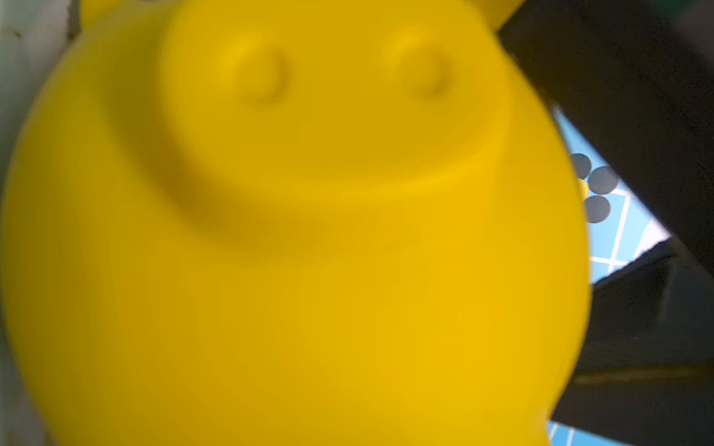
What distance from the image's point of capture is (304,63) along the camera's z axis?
0.050m

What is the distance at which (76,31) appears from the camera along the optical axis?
0.088 metres

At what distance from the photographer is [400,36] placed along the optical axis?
54mm

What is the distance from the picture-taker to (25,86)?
0.076 m
